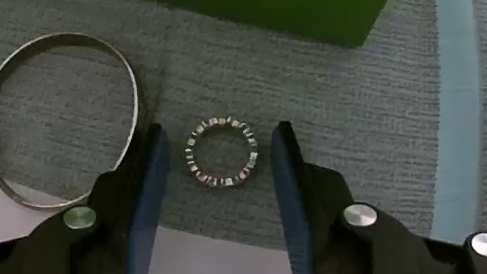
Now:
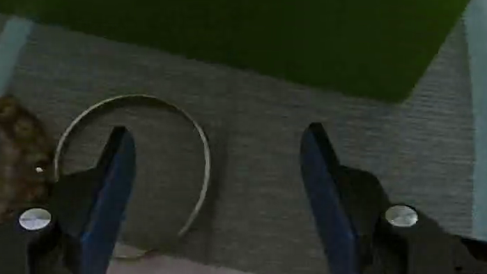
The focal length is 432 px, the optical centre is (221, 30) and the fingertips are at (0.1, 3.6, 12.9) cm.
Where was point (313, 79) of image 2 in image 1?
[260, 19]
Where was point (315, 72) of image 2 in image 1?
[259, 9]
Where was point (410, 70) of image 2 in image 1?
[366, 9]
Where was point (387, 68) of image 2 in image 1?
[340, 8]
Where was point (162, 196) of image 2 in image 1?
[87, 141]
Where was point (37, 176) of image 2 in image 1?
out of view
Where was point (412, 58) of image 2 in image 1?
out of view
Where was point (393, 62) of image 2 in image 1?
[347, 0]
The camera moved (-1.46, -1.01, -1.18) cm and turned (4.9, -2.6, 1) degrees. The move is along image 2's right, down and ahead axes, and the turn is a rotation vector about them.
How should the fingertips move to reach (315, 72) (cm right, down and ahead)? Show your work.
In image 1: (259, 9)
Lens distortion: small
Corrected for the turn = (259, 9) rotated by (-4.9, 2.6, -1) degrees = (279, 45)
Shift in x = 279 − 315 = -36 px
Pixels from centre = 279 − 221 = 58 px
Depth = (focal length × move right − pixels from centre × move ahead) ÷ shift = (432 × (-1.46) − 58 × (-1.18)) ÷ (-36) = (-630.72 − (-68.44)) ÷ (-36) = -562.28 ÷ (-36) = 15.6 cm
Right of the camera = (x − centre x) × depth ÷ focal length = (315 − 221) × 15.6 ÷ 432 = 3.4 cm
Down from the camera = (y − centre y) × depth ÷ focal length = (72 − 30) × 15.6 ÷ 432 = 1.5 cm
Offset = (right, down, depth) − fingertips = (3.4, 1.5, 15.6) − (0.1, 3.6, 12.9) = (3.3, -2.1, 2.7) cm
Is that point where the fingertips would close? no
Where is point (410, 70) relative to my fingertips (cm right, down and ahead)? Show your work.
In image 1: (366, 9)
Lens distortion: too large to triangulate
Depth by eye ≈ 13.5 cm
Right of the camera ≈ 6.4 cm
Down from the camera ≈ 1.3 cm
Offset = (right, down, depth) − fingertips = (6.4, 1.3, 13.5) − (0.1, 3.6, 12.9) = (6.3, -2.3, 0.6) cm
Is that point where the fingertips would close? no
